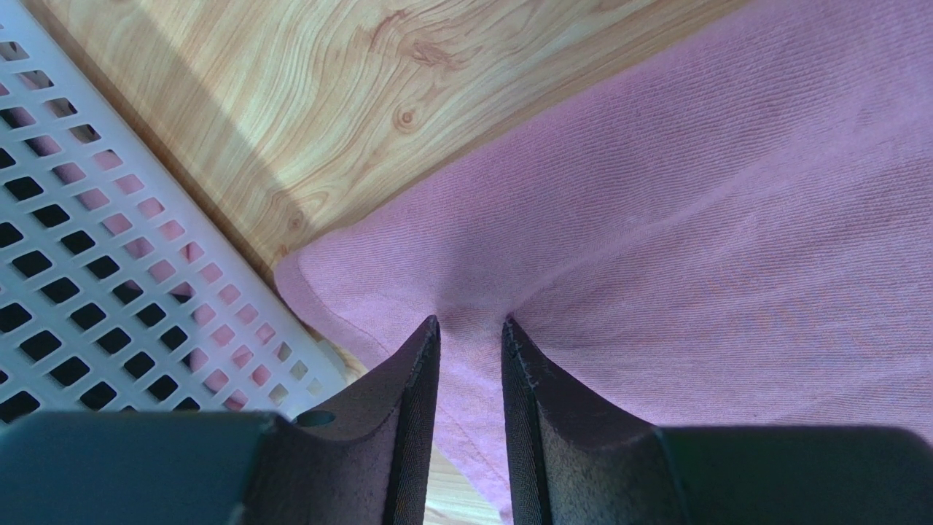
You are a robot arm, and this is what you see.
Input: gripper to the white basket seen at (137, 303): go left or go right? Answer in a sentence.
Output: The answer is left.
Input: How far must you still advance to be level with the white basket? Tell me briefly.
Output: 8 mm ahead.
